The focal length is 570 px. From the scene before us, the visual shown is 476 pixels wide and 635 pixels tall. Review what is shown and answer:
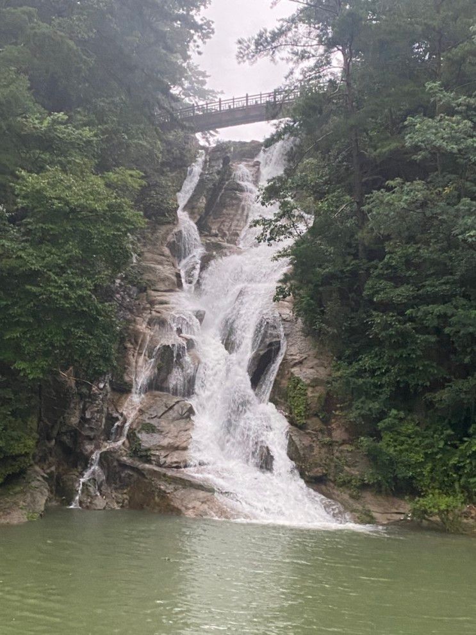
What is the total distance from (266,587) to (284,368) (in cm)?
1048

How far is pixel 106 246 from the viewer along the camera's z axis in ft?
47.2

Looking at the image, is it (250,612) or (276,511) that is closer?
(250,612)

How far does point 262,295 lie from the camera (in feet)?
71.1

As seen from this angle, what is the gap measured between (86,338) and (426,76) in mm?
13402

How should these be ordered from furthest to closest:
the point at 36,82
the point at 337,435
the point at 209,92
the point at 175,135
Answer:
the point at 209,92 > the point at 175,135 > the point at 36,82 > the point at 337,435

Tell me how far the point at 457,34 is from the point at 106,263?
1245 centimetres

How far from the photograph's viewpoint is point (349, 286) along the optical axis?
59.6ft

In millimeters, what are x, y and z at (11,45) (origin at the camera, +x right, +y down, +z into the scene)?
(-7880, -9438, 19859)

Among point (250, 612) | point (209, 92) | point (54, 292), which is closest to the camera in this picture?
point (250, 612)

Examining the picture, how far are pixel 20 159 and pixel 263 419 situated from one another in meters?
10.1

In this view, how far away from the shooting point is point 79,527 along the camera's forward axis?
443 inches

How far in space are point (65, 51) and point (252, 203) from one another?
12289 millimetres

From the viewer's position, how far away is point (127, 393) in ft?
58.2

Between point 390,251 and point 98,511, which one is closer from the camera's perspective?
point 98,511

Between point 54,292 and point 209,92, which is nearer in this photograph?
point 54,292

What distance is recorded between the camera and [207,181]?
1247 inches

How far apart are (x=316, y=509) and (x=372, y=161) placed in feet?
41.0

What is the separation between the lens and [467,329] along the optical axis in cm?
1343

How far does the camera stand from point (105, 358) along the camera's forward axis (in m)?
14.4

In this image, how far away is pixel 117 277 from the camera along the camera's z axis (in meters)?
21.0

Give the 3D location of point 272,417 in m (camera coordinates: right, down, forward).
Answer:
(0.99, 2.87, 16.44)

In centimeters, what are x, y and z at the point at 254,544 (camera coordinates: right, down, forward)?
(29, 398, 1003)
